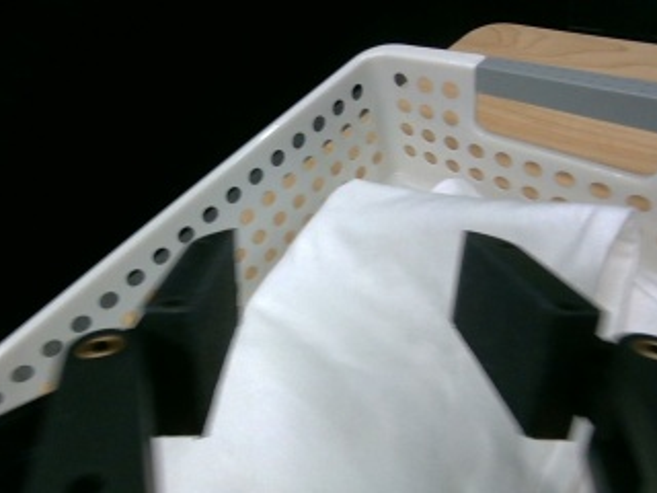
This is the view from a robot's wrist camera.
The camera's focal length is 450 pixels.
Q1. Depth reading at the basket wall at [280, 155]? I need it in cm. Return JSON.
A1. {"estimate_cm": 22.9}

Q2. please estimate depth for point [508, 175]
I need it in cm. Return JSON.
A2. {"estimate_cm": 22.8}

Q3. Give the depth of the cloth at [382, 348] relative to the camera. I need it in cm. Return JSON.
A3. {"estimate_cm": 17.7}

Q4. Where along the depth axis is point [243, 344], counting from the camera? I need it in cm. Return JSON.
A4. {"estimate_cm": 20.3}

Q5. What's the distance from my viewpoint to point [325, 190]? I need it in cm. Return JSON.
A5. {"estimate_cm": 25.7}

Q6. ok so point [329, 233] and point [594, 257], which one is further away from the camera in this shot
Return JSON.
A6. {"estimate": "point [329, 233]"}

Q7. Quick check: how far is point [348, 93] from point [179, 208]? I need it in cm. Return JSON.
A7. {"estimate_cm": 11.0}

